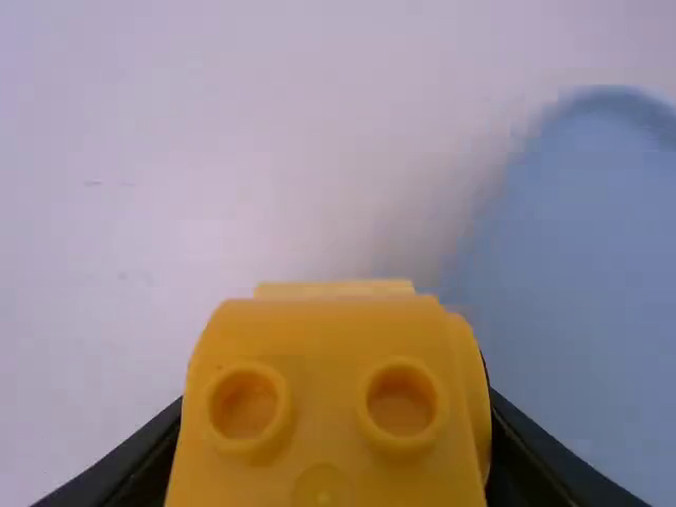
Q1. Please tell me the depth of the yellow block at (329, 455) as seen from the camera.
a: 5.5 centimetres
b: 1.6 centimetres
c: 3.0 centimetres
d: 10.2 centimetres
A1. a

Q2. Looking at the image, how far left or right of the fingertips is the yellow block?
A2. Left: 0.2 centimetres

